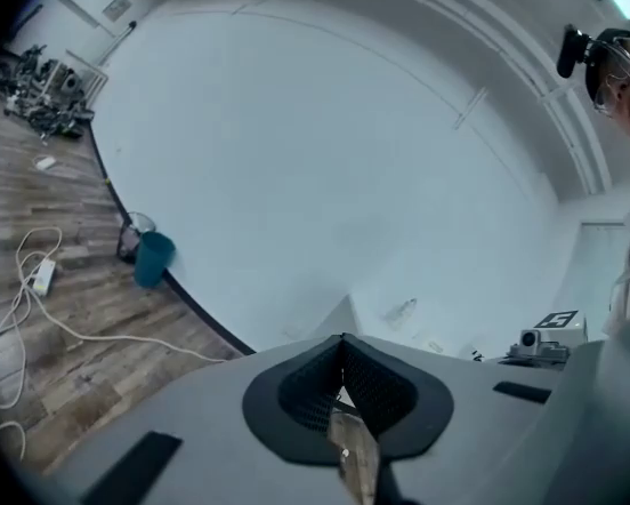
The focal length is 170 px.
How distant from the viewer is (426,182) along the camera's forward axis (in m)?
0.838

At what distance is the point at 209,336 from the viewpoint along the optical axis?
1.020 meters

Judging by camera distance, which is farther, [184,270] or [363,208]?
[184,270]

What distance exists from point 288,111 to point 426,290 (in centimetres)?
138.2

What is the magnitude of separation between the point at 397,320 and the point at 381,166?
870 millimetres

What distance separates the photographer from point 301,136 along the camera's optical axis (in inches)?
35.85

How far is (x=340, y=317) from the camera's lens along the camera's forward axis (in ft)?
3.181

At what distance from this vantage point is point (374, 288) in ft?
3.053

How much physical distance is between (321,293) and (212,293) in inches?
27.89

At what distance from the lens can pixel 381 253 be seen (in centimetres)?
90.9

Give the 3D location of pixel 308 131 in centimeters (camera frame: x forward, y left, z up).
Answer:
(90.3, 5.3, 70.4)

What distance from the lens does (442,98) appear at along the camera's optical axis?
2.473 feet

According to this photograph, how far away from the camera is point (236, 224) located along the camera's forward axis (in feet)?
3.292

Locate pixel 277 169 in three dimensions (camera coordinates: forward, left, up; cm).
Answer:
(94.5, 22.1, 47.3)

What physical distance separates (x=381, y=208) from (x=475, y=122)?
1.010 meters

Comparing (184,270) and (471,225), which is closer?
(471,225)

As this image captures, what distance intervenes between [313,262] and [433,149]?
3.263 feet

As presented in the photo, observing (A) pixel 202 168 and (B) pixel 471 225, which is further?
(A) pixel 202 168

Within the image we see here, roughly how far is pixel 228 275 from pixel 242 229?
0.301 m

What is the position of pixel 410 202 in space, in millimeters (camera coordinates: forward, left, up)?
(863, -528, 280)

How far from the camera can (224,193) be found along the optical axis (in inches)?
39.36
